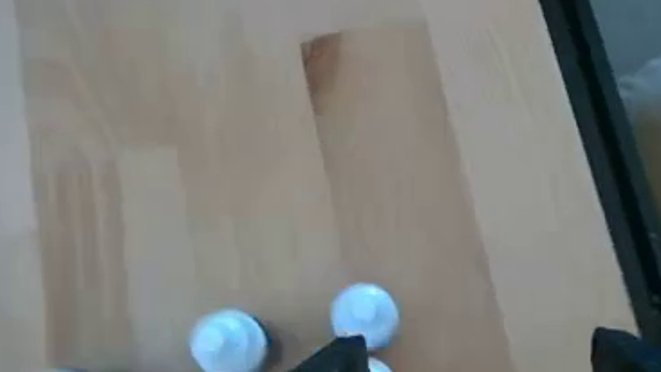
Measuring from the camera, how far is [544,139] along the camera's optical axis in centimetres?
20.2

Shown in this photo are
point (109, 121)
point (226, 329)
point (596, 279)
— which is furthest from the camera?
point (109, 121)

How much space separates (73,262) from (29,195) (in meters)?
0.027

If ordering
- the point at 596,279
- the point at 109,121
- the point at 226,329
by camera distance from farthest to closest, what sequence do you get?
the point at 109,121 > the point at 596,279 > the point at 226,329

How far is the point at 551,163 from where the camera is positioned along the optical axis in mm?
199

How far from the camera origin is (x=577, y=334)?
17.9cm

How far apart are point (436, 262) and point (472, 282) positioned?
0.014 m

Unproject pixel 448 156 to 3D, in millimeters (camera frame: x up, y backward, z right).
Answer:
(10, -202, 41)

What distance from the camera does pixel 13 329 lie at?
0.633ft

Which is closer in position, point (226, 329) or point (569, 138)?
point (226, 329)

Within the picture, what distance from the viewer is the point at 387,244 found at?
0.634ft

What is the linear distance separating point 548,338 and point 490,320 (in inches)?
0.78

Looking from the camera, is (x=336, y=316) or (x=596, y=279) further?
(x=596, y=279)

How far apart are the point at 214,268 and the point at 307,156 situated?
4.8 cm

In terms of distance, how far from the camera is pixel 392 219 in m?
0.196

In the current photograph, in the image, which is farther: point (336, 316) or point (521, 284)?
point (521, 284)

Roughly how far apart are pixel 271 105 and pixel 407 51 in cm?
5.2

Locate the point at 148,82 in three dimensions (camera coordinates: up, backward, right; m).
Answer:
(0.035, -0.219, -0.061)

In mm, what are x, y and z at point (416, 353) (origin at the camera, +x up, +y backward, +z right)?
(-53, -181, 27)

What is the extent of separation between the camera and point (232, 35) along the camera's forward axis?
0.223m

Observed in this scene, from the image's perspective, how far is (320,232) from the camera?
0.644 ft

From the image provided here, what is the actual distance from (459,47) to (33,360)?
0.175 m

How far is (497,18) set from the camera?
21.9cm
